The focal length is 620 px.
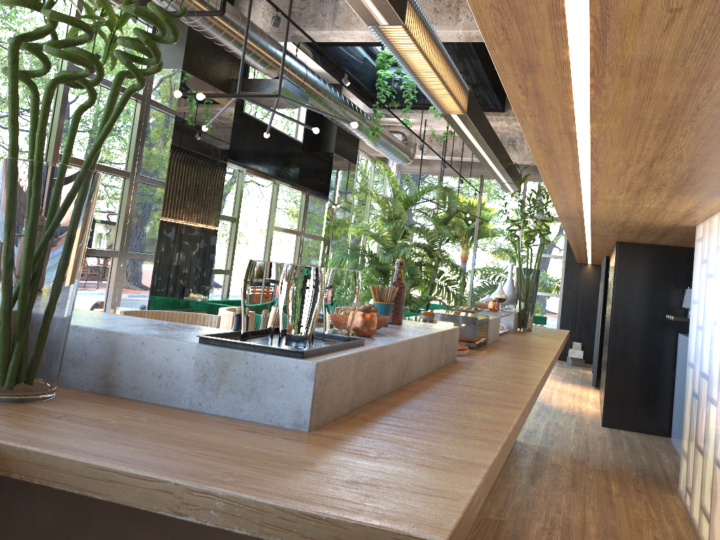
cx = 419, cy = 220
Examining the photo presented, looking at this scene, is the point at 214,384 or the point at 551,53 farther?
the point at 551,53

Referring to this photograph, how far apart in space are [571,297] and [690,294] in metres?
6.76

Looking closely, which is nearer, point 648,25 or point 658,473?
point 648,25

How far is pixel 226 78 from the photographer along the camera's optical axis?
7232 mm

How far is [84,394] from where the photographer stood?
1.48 meters

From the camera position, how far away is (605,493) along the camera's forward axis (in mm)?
4486

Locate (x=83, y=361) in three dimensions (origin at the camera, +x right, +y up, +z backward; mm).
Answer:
(-825, -348, -1534)

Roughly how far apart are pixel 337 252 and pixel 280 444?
29.5 ft

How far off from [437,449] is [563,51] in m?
1.02

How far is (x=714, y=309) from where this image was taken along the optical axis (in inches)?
154

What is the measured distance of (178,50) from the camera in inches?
256

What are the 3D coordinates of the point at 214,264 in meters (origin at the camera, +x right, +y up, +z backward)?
(-2.65, -0.58, -8.04)

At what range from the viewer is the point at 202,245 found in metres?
7.04

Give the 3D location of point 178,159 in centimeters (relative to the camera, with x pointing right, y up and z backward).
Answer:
(-252, 64, -652)

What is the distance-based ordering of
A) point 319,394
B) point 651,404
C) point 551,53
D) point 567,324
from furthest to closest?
point 567,324 → point 651,404 → point 551,53 → point 319,394

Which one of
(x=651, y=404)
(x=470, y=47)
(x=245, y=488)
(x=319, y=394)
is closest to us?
(x=245, y=488)

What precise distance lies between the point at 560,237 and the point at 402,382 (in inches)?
461

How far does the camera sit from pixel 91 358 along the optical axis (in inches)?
60.2

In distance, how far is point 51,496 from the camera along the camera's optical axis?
1.51 metres

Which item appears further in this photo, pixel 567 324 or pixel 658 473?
pixel 567 324

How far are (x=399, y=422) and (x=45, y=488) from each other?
0.88 m

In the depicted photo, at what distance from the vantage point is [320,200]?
10.3 metres

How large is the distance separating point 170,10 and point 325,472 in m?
5.38
